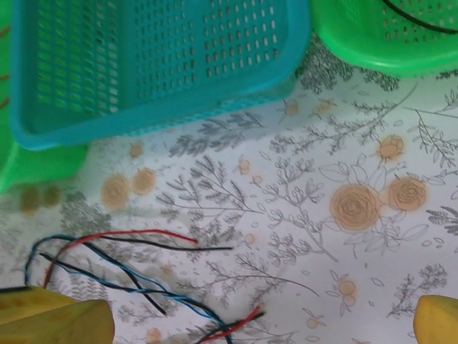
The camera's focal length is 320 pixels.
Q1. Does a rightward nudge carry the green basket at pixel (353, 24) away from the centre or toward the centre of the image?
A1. away from the centre

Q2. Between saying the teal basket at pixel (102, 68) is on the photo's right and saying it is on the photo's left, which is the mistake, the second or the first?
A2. the first

